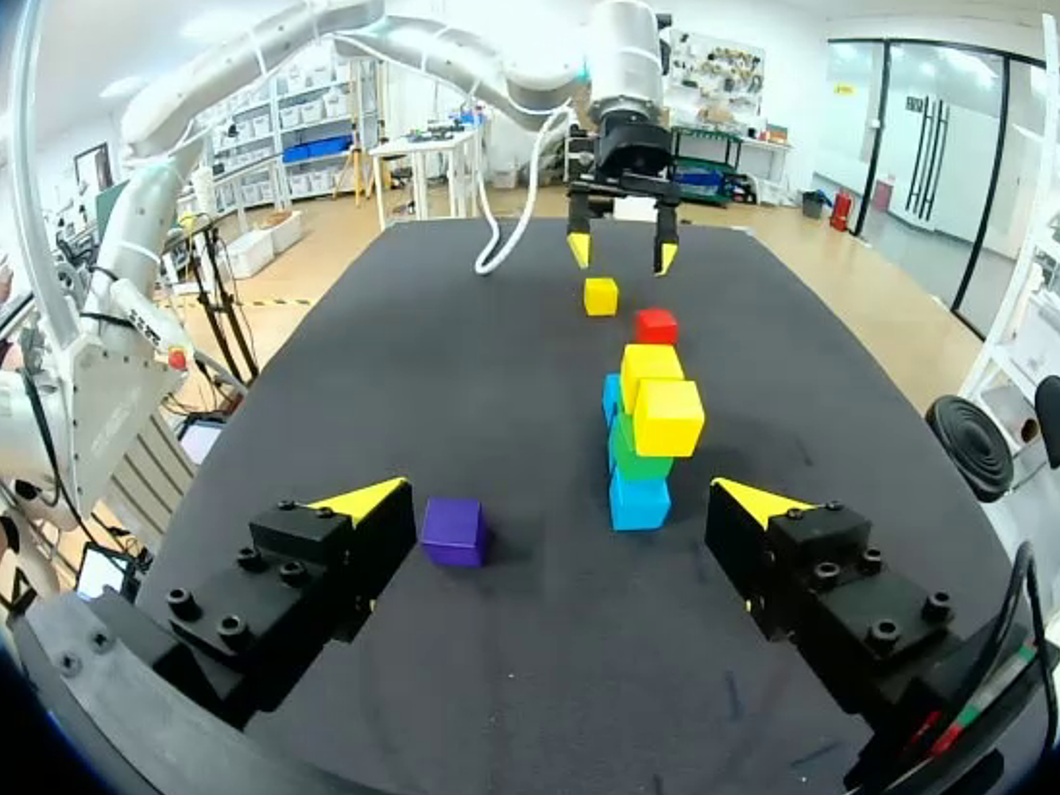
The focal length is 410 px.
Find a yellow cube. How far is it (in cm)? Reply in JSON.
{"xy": [668, 418], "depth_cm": 19.2}
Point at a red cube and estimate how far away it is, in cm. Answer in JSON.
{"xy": [654, 325], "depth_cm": 37.5}
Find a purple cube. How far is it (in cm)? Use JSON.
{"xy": [453, 534], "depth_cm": 19.1}
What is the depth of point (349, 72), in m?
3.042
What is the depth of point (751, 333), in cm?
42.5
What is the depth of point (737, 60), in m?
3.467
